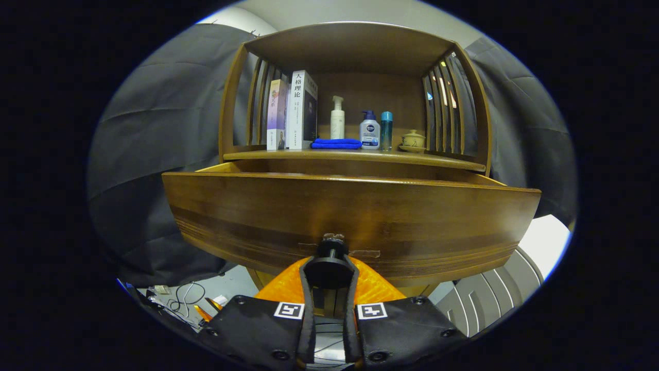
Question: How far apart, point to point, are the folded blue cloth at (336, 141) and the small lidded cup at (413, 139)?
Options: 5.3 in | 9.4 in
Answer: 9.4 in

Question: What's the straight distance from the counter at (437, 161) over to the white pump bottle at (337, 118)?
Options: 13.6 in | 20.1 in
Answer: 13.6 in

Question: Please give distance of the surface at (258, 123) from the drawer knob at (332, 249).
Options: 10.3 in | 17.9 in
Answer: 17.9 in

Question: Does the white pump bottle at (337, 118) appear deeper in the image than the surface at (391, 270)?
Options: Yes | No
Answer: Yes

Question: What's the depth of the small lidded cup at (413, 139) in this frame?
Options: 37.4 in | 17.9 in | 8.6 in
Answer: 17.9 in

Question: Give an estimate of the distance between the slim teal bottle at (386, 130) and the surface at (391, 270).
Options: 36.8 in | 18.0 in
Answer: 18.0 in

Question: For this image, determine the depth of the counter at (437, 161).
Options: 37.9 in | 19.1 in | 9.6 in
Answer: 9.6 in

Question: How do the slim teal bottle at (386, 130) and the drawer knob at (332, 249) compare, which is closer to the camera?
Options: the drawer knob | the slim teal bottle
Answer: the drawer knob

